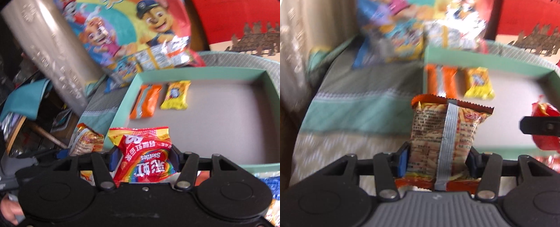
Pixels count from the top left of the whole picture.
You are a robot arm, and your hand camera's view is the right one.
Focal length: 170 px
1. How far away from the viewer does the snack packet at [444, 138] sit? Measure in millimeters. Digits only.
126
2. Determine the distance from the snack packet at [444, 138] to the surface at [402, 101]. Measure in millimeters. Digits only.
199
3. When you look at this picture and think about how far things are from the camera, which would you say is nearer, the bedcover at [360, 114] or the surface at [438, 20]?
bedcover at [360, 114]
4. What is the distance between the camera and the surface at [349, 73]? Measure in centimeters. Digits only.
37
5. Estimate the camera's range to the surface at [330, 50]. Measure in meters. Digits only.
0.43
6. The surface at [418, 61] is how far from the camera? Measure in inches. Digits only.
16
